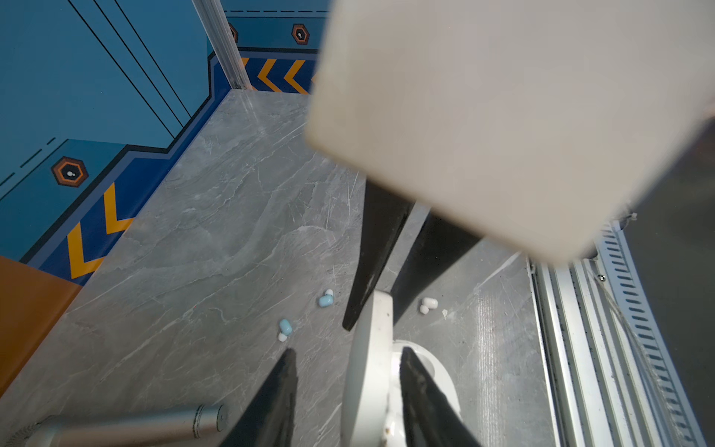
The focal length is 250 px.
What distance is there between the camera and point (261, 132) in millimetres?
596

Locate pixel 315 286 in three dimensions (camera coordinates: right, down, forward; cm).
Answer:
(-5.2, 9.9, 39.2)

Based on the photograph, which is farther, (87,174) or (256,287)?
(87,174)

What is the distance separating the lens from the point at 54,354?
366mm

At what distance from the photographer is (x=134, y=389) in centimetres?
33.5

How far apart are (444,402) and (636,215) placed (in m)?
0.574

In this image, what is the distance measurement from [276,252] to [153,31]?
496 mm

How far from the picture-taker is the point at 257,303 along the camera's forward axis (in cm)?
38.4

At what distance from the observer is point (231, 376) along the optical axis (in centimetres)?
33.6

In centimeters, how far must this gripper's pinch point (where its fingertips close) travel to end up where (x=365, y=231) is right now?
4.7

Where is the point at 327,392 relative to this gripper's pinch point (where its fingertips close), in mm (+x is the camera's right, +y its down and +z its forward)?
(-26, 156, 226)

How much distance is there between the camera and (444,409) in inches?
2.58

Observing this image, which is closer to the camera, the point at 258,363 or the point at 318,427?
the point at 318,427

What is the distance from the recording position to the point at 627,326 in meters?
0.335

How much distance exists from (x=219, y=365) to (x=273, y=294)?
0.356 ft

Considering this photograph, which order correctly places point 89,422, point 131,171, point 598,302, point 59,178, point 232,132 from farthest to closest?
1. point 232,132
2. point 131,171
3. point 59,178
4. point 598,302
5. point 89,422

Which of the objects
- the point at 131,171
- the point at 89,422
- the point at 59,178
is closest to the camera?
the point at 89,422

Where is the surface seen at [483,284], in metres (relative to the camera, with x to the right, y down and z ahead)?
(0.203, 0.093, 0.377)

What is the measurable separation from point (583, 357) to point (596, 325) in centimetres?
4.9

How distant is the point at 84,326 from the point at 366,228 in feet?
1.717

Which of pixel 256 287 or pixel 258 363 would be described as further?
pixel 256 287

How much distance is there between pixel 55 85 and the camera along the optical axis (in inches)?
14.86

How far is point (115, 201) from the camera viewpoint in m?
0.478

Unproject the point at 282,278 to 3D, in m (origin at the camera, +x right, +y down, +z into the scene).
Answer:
(-0.107, 0.090, 0.403)

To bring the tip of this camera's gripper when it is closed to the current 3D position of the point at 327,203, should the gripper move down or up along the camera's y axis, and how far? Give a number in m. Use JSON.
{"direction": "up", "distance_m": 0.078}

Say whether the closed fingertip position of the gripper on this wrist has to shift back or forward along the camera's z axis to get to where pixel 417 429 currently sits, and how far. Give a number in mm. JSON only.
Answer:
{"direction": "back", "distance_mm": 17}

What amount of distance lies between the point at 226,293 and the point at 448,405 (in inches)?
15.79
